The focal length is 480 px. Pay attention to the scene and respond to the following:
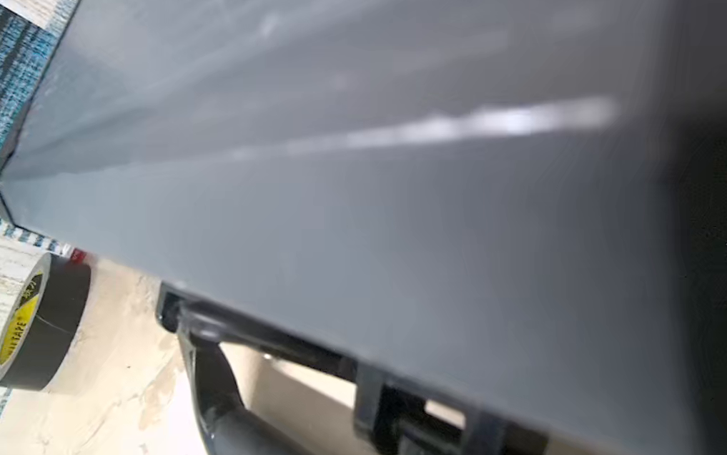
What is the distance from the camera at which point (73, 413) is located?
360 mm

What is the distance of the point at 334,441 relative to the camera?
0.540 ft

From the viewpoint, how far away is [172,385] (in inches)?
10.42

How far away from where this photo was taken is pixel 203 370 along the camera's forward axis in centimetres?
19.1

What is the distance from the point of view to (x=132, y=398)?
29.6 centimetres

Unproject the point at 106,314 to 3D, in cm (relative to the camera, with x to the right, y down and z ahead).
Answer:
(-19.0, 6.0, 38.2)

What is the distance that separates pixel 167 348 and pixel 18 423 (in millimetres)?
266

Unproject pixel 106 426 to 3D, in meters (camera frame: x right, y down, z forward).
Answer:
(-0.152, 0.111, 0.308)

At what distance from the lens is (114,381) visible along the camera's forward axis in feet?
1.069

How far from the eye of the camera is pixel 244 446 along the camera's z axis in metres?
0.161

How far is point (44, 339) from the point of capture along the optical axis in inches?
16.02

